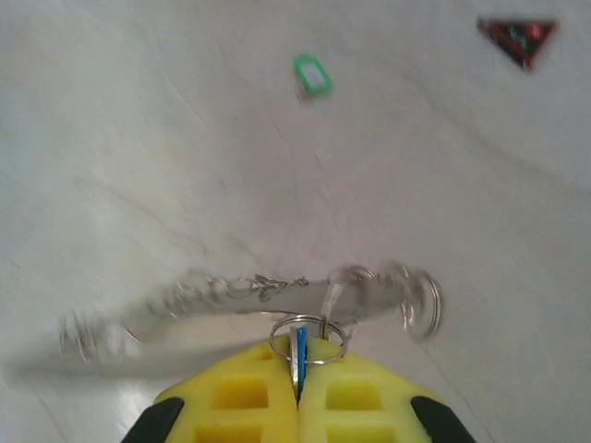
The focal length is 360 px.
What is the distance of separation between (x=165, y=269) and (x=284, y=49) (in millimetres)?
221

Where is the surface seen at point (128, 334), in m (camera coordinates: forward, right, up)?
(0.219, -0.098, -0.068)

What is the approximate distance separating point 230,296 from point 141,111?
18.2 centimetres

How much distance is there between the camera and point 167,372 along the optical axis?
0.680ft

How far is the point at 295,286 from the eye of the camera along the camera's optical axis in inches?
8.88

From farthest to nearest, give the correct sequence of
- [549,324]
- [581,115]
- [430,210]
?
[581,115]
[430,210]
[549,324]

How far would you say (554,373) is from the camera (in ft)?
0.637

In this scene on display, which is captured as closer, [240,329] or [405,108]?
[240,329]

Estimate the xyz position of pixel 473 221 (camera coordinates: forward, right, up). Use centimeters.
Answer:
(23.8, 12.0, 0.1)

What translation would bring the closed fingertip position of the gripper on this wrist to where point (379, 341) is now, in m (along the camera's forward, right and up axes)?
(0.115, 0.049, -0.033)

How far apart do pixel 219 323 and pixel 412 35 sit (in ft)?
0.963

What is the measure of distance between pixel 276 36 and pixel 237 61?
1.81 inches

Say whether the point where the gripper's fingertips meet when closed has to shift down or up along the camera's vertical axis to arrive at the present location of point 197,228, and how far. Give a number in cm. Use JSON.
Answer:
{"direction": "up", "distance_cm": 3.1}

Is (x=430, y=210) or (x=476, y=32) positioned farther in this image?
(x=476, y=32)

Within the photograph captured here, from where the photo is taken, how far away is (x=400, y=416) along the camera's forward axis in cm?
5.8

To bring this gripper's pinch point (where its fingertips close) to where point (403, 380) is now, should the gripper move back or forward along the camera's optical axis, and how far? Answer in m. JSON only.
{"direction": "back", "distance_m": 0.023}

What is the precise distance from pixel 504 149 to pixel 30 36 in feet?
1.467

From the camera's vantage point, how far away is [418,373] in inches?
7.82

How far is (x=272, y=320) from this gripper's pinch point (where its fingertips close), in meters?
0.127

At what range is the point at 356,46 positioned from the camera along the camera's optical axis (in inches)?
12.64

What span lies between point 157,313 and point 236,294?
0.050 metres

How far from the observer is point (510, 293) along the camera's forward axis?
215mm

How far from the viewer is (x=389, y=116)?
28.2 cm

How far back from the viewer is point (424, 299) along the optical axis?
0.217 m

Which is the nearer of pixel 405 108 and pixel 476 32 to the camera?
pixel 405 108

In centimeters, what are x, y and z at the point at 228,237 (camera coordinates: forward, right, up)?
(24.4, -4.2, -1.0)

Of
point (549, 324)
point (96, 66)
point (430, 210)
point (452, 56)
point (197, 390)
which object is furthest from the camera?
point (96, 66)
